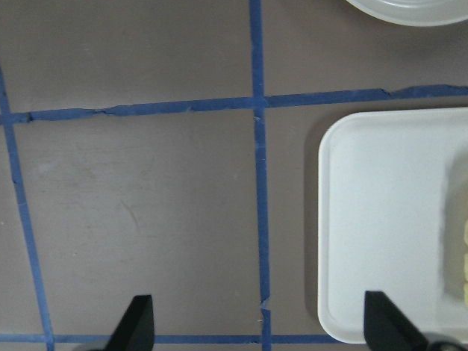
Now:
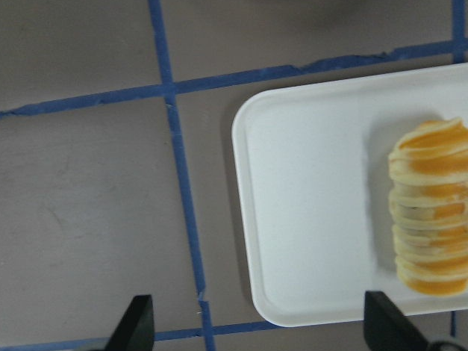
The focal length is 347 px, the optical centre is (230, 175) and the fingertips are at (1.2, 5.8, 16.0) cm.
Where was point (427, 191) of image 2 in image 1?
out of view
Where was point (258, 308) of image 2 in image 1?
[321, 321]
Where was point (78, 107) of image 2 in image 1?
[168, 112]
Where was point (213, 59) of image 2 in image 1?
[306, 77]
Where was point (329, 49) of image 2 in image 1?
[422, 77]
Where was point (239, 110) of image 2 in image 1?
[329, 129]
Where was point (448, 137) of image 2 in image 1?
out of view
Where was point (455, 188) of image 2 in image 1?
out of view
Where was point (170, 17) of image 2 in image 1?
[269, 33]
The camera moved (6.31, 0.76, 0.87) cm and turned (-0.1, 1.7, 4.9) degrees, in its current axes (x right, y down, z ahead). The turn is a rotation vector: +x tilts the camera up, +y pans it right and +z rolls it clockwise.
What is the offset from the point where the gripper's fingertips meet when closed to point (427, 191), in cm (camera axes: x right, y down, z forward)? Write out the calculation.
In image 1: out of view, so can't triangulate
Depth by eye ≈ 26.5 cm
Right of the camera = (x - centre x) × depth / focal length = (427 - 230) × 26.5 / 347 = 15.0 cm
Down from the camera = (y - centre y) × depth / focal length = (191 - 175) × 26.5 / 347 = 1.2 cm
From the fingertips = (right, down, depth) - fingertips = (15.0, 1.2, 26.5) - (1.2, 5.8, 16.0) = (13.8, -4.6, 10.5) cm
If I closed now, would that point be between the fingertips? no
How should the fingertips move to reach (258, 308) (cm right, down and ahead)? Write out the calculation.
In image 1: (321, 321)
Lens distortion: small
Without the rotation = (321, 321) rotated by (0.1, -1.7, -4.9) degrees = (322, 311)
Shift in x = 322 - 258 = 64 px
Pixels from centre = 322 - 230 = 92 px
Depth = (focal length × move right - pixels from centre × move ahead) / shift = (347 × 6.31 - 92 × 0.87) / 64 = (2189.57 - 80.04) / 64 = 2109.53 / 64 = 33.0 cm
Right of the camera = (x - centre x) × depth / focal length = (258 - 230) × 33.0 / 347 = 2.7 cm
Down from the camera = (y - centre y) × depth / focal length = (308 - 175) × 33.0 / 347 = 12.6 cm
From the fingertips = (right, down, depth) - fingertips = (2.7, 12.6, 33.0) - (1.2, 5.8, 16.0) = (1.5, 6.8, 17.0) cm
If I closed now, would that point be between the fingertips? no
